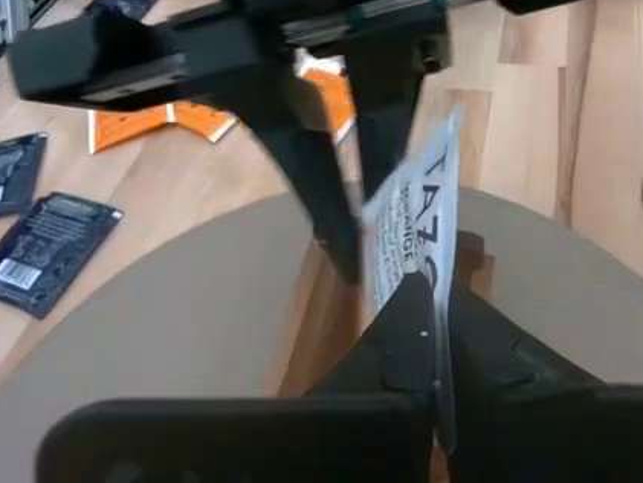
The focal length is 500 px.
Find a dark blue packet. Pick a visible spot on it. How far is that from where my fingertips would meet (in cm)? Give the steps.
Where the fingertips would meet: pixel (429, 295), depth ≈ 10.9 cm
Dark blue packet: pixel (31, 266), depth ≈ 29.1 cm
Ahead = object depth - fingertip depth = 29.1 - 10.9 = 18.2 cm
Right of the fingertips ≈ -21.8 cm
Down from the fingertips ≈ 1.4 cm
Straight-line distance = sqrt(ahead^2 + right^2 + down^2) = sqrt(18.2^2 + (-21.8)^2 + 1.4^2) = 28.4 cm
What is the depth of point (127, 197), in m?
0.320
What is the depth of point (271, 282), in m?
0.269
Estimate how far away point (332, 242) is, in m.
0.162
